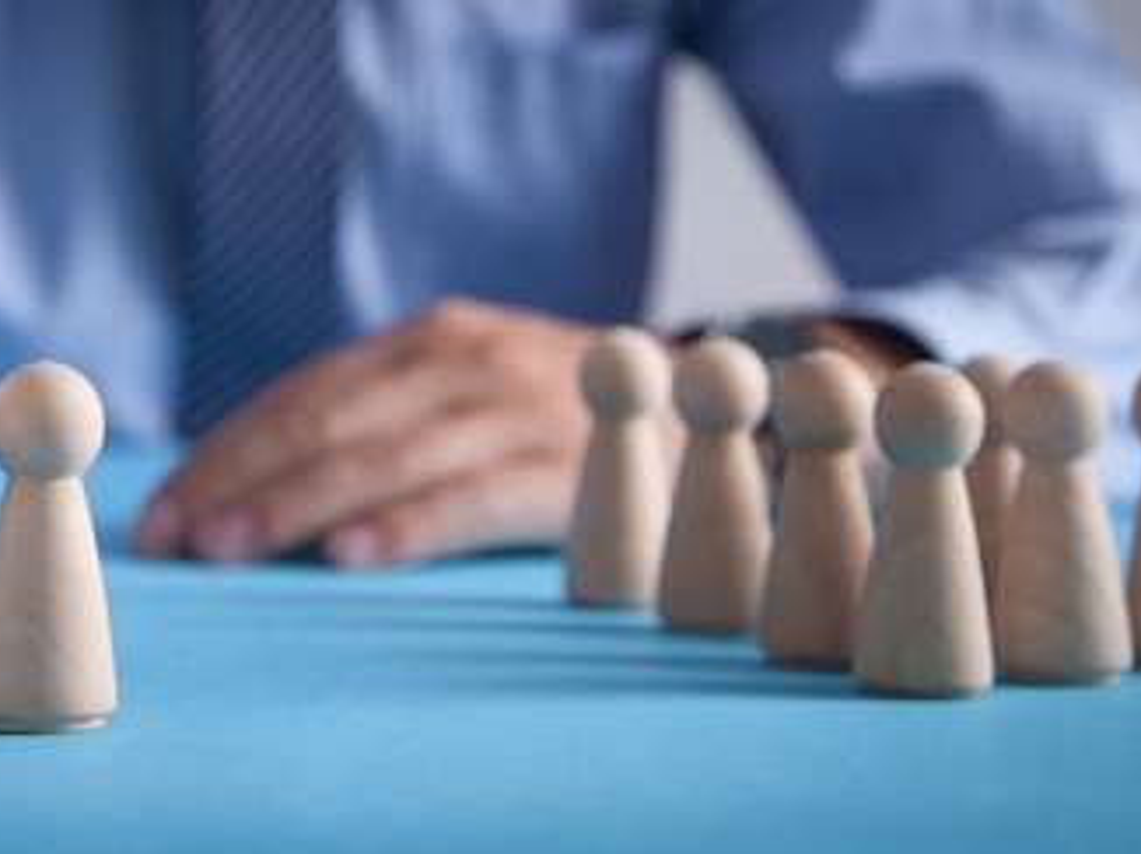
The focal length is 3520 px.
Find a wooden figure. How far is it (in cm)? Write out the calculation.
Pixel: (43, 561)
Edge pixels: (43, 729), (47, 365)
Size in the image = sqrt((47 - 43)**2 + (729 - 365)**2) = 364 px
Physical size ~ 7.2 cm
Distance from the camera = focal length * physical size / size in the image = 3520 * 7.2 / 364 = 69.6 cm
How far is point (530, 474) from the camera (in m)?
1.002
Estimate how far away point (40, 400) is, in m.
0.685
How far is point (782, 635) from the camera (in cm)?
78.3
